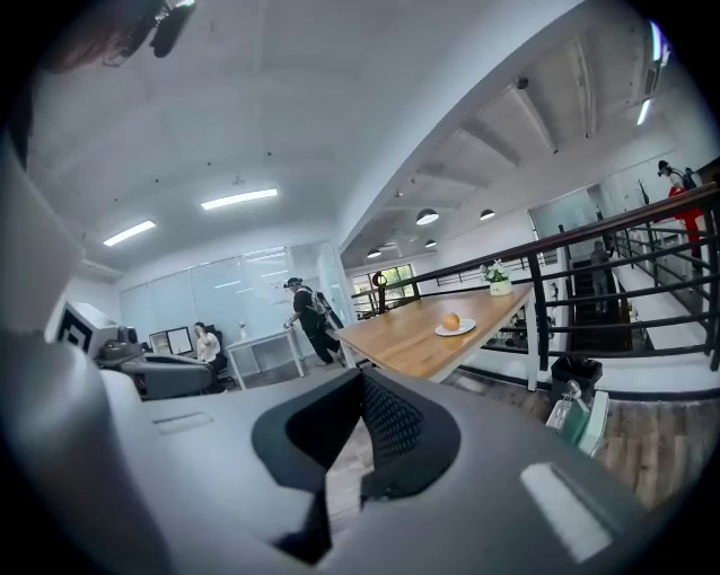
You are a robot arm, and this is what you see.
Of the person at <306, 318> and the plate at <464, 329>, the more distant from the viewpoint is the person.
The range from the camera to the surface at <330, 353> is 2.63 metres.
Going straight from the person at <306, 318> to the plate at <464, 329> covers 2.32 metres.
